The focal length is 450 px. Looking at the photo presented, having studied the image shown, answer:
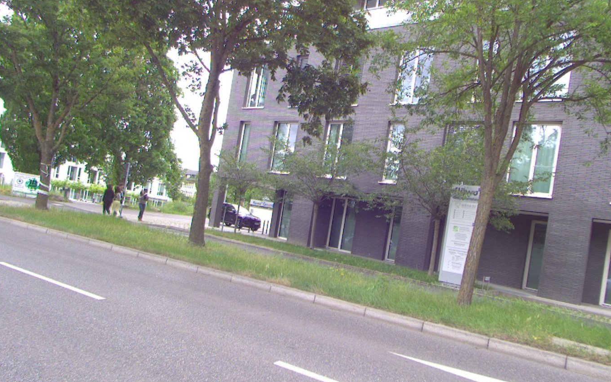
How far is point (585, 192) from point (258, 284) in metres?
12.4

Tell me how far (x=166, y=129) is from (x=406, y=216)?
2542 centimetres

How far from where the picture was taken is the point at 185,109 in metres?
13.2

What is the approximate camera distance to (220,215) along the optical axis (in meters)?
26.7

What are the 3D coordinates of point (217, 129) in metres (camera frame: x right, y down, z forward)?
(-2.40, -1.62, 12.49)

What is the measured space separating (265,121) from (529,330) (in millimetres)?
20007

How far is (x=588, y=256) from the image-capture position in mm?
14731

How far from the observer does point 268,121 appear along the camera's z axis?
24.9 m

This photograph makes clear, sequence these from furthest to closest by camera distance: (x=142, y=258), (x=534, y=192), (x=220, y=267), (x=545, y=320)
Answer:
(x=534, y=192), (x=142, y=258), (x=220, y=267), (x=545, y=320)

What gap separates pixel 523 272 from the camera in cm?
1704

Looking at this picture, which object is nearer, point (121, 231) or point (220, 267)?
point (220, 267)

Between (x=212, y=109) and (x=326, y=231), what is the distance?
11790 millimetres

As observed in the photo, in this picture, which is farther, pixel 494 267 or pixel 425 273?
pixel 494 267

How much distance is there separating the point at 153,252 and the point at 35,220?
5815 mm

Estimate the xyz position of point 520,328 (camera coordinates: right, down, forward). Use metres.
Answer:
(3.45, 2.12, 6.91)

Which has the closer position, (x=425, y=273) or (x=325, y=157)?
(x=425, y=273)

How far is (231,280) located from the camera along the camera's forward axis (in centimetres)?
895

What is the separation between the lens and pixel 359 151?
1787cm

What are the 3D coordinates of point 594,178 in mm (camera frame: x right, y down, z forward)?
(9847, -408, 14783)

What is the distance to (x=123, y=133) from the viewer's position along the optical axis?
114ft

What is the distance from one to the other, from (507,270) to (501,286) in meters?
0.71

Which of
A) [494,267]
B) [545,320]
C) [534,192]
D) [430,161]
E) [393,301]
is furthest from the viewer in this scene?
[494,267]

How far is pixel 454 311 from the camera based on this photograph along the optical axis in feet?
23.9
